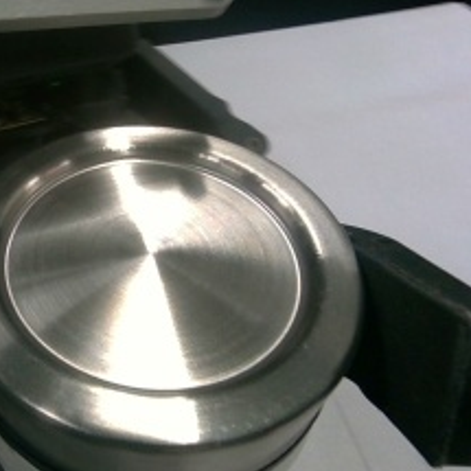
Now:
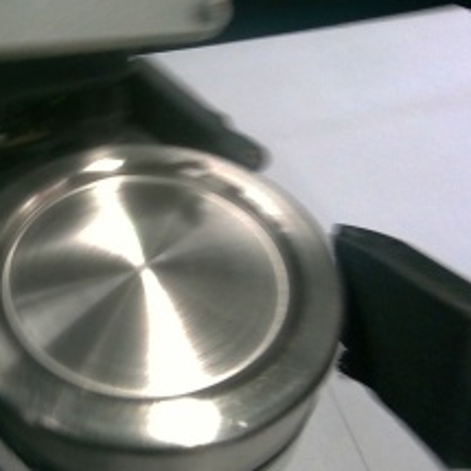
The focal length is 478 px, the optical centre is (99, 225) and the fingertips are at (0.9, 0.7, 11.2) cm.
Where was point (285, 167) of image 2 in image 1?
[283, 158]
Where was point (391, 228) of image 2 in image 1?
[383, 223]
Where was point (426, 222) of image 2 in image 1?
[419, 215]
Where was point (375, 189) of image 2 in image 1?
[371, 182]
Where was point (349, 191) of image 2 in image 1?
[343, 183]
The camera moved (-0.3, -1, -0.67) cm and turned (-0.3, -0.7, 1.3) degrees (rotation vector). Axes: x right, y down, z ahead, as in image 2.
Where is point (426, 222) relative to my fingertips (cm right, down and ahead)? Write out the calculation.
In image 1: (419, 215)
Lens distortion: small
Without the rotation = (419, 215) rotated by (0.3, 0.7, -1.3) degrees = (427, 205)
Parallax in y = 205 - 222 = -17 px
Pixels from centre = 205 - 225 = -20 px
Depth = (focal length × move down - pixels from centre × move ahead) / parallax = (478 × (-1) - (-20) × (-0.67)) / (-17) = (-478 - 13.4) / (-17) = -491.4 / (-17) = 28.9 cm
Right of the camera = (x - centre x) × depth / focal length = (426 - 99) × 28.9 / 478 = 19.8 cm
Down from the camera = (y - centre y) × depth / focal length = (222 - 225) × 28.9 / 478 = -0.2 cm
From the fingertips = (right, down, depth) - fingertips = (19.8, -0.2, 28.9) - (0.9, 0.7, 11.2) = (18.9, -0.9, 17.7) cm
Between the fingers? no
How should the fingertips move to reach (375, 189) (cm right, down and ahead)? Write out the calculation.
In image 1: (371, 182)
Lens distortion: small
Without the rotation = (371, 182) rotated by (0.3, 0.7, -1.3) degrees = (378, 173)
Parallax in y = 173 - 189 = -16 px
Pixels from centre = 173 - 225 = -52 px
Depth = (focal length × move down - pixels from centre × move ahead) / parallax = (478 × (-1) - (-52) × (-0.67)) / (-16) = (-478 - 34.84) / (-16) = -512.84 / (-16) = 32.1 cm
Right of the camera ≈ 18.7 cm
Down from the camera ≈ -2.4 cm
From the fingertips = (right, down, depth) - fingertips = (18.7, -2.4, 32.1) - (0.9, 0.7, 11.2) = (17.8, -3.1, 20.9) cm
Between the fingers? no
